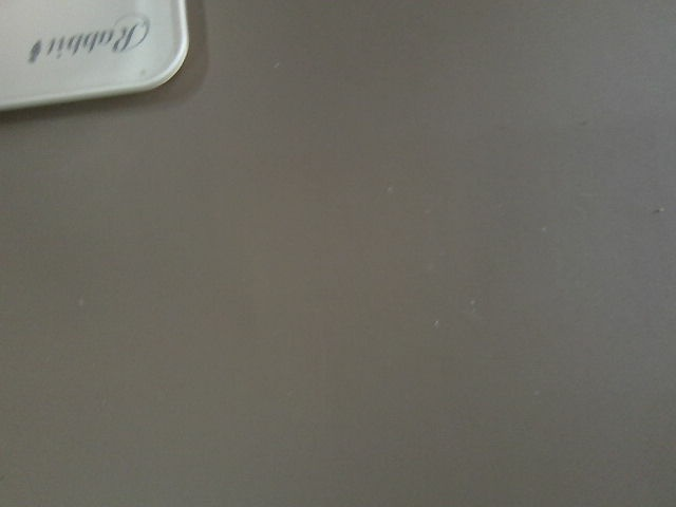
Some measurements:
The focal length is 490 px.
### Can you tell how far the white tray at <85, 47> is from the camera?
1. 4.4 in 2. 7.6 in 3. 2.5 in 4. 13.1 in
4

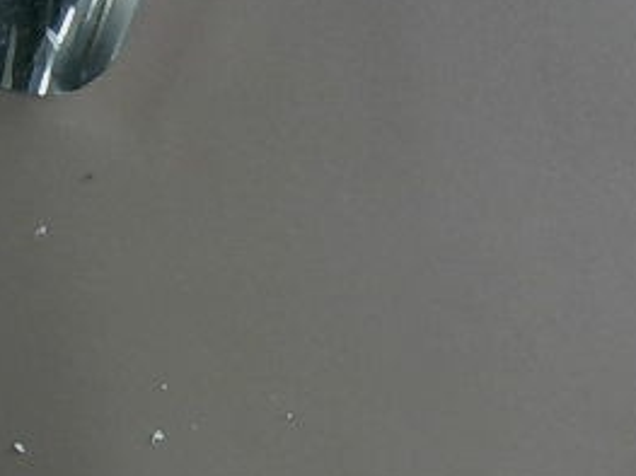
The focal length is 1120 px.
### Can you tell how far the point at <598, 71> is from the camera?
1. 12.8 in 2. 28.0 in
1

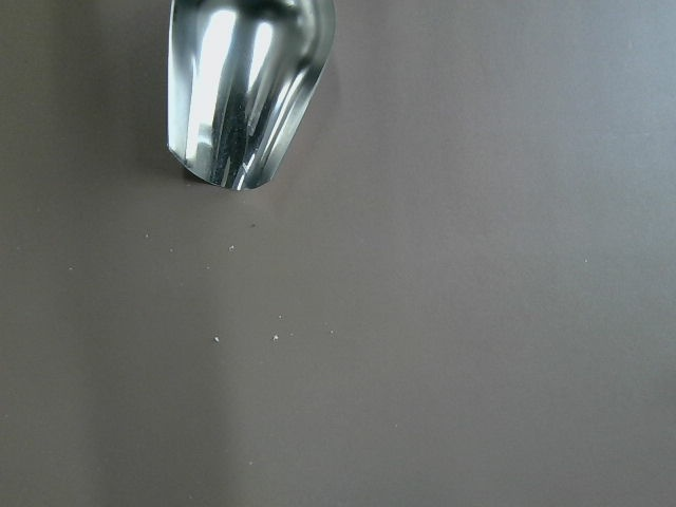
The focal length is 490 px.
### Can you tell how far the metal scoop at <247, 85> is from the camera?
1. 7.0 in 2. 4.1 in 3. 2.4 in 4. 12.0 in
4

